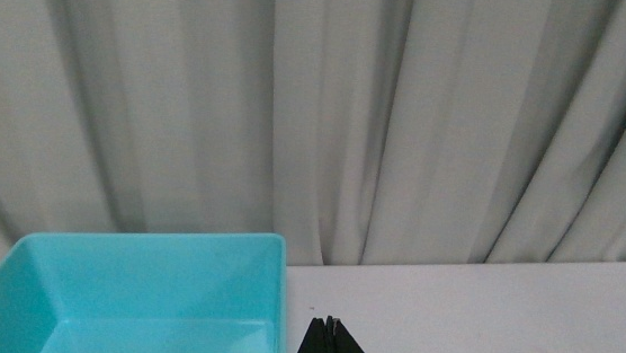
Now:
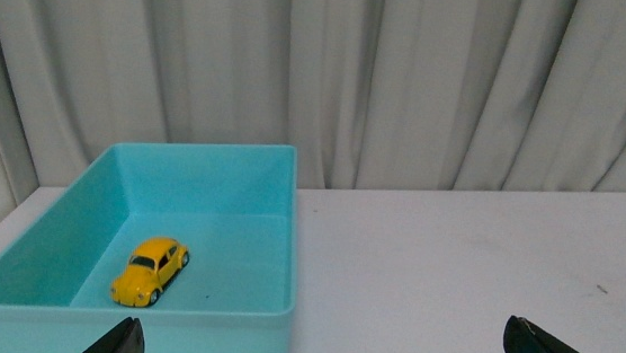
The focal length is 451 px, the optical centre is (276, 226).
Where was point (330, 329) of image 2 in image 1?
out of view
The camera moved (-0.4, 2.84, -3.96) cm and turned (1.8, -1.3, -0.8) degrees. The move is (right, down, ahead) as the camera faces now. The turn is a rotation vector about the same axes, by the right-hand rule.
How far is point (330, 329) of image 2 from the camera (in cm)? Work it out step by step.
In image 1: out of view, so can't triangulate
Depth ≈ 45.2 cm
